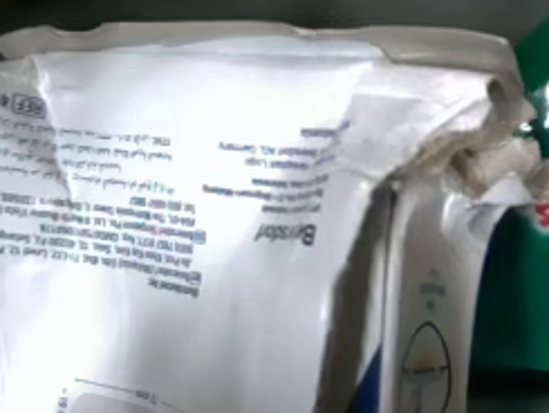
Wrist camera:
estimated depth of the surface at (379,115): 0.09m
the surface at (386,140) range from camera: 0.09m
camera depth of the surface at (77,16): 0.12m
